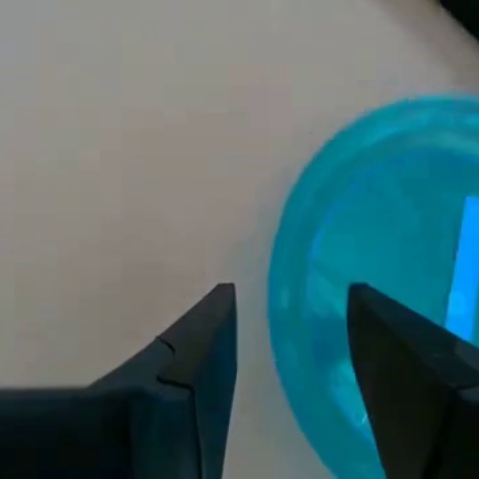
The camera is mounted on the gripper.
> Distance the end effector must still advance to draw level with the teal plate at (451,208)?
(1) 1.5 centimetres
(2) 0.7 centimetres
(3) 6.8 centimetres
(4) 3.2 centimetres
3
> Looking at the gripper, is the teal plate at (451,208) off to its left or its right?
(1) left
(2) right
2
